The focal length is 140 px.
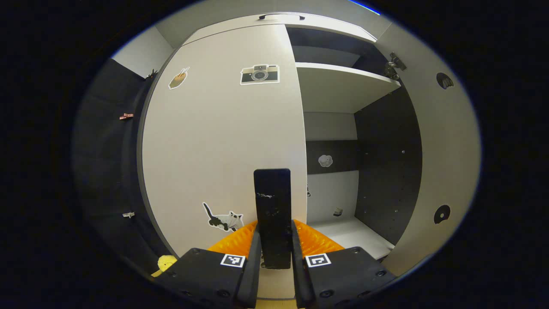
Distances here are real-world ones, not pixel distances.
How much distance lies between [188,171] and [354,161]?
0.500 metres

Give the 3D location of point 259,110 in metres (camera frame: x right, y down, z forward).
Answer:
(-0.021, -0.060, 0.148)

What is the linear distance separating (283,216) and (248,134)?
0.336 ft

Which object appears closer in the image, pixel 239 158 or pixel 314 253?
pixel 314 253

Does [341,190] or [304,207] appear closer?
[304,207]

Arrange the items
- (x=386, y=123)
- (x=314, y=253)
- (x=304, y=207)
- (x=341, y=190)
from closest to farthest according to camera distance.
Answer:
(x=314, y=253), (x=304, y=207), (x=386, y=123), (x=341, y=190)

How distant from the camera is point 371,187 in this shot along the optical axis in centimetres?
35.9

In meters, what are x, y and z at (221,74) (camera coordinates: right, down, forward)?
(-0.078, -0.132, 0.149)

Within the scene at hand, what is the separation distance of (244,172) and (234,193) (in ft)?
0.103

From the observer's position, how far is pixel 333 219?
18.24 inches

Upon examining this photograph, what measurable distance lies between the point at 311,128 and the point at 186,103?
39.0 cm

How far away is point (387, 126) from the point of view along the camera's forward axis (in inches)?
10.28

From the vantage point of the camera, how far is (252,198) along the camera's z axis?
0.488 ft

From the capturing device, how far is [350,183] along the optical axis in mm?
459

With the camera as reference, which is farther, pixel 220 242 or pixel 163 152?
pixel 163 152

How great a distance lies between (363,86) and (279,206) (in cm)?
32.4

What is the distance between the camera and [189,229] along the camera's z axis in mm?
153

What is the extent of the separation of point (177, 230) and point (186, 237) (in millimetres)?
21

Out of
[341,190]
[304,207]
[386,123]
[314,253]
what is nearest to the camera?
[314,253]

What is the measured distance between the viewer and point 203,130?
15.0 cm

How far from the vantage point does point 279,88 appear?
0.147 m

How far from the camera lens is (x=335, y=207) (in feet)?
1.525

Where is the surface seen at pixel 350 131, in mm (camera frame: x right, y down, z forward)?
(265, -106, 450)
